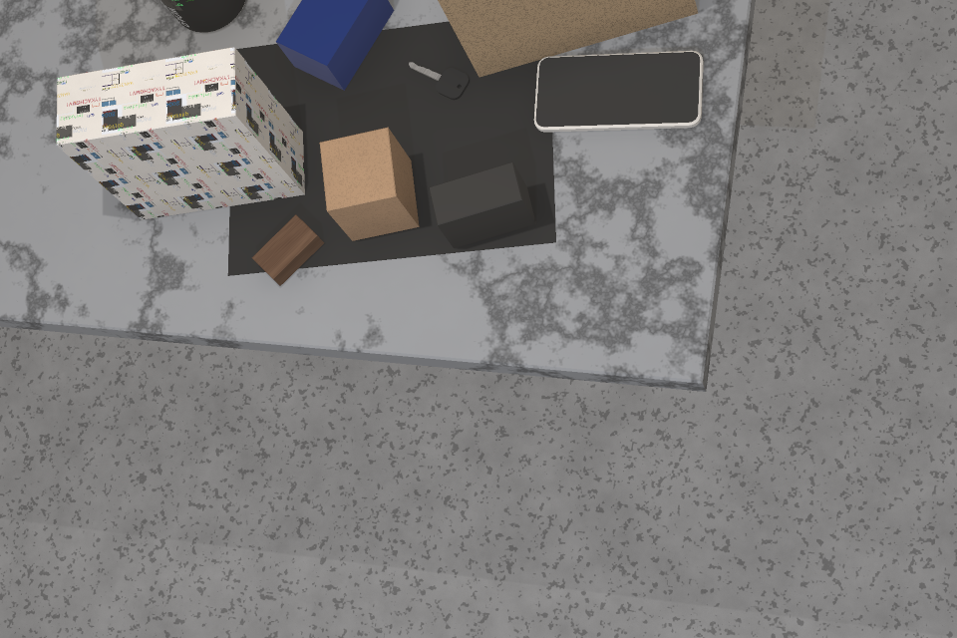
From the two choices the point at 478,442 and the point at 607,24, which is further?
the point at 478,442

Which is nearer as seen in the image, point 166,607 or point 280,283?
point 280,283

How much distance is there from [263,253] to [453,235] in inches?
6.79

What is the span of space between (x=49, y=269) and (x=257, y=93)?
0.28 meters

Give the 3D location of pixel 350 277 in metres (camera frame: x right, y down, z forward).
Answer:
(-0.112, -0.036, 1.566)

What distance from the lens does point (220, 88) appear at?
4.759 ft

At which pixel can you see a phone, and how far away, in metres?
(619,92), 1.551 metres

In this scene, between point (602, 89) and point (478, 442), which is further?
point (478, 442)

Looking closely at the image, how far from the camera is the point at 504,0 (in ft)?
4.86

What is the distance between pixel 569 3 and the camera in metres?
1.51

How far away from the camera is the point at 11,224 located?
1.66 metres

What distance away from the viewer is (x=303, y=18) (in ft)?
5.23

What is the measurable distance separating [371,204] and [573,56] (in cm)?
22.8

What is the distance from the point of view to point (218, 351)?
2.36m

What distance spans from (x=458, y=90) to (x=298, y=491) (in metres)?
0.83

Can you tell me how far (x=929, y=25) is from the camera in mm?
2267

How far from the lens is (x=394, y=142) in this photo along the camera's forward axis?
5.025ft

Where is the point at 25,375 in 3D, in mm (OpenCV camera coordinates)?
(-609, 76, 2416)
